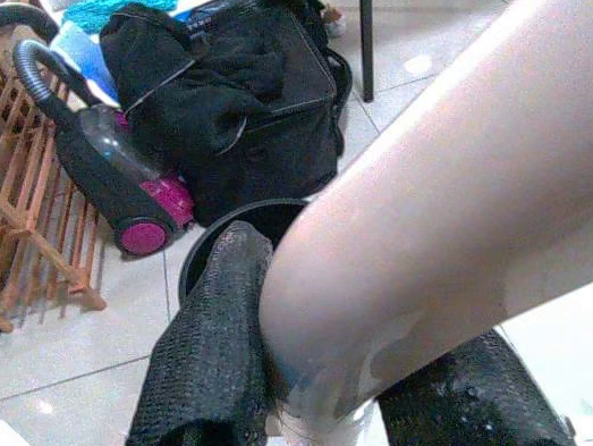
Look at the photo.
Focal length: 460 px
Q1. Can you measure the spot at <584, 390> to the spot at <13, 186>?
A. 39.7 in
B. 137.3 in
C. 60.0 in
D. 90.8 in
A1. A

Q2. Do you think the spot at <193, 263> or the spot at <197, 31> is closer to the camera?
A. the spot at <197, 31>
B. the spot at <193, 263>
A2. B

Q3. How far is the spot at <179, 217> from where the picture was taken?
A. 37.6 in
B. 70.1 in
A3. A

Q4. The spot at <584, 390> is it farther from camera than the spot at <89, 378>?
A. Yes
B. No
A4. B

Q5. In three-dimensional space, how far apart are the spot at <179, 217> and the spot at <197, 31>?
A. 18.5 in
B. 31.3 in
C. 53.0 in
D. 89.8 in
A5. A

